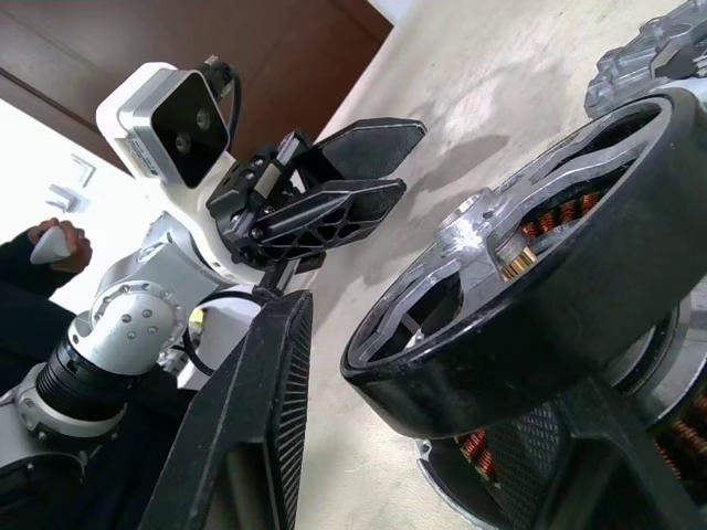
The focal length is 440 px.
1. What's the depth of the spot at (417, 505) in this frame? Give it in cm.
14.8 cm
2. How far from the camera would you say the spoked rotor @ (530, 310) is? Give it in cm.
5.9 cm
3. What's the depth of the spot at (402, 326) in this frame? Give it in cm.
10.9 cm
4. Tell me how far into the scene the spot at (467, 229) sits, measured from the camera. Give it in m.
0.102 m
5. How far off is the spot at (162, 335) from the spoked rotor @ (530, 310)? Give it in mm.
229 mm
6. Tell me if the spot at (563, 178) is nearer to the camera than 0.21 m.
yep
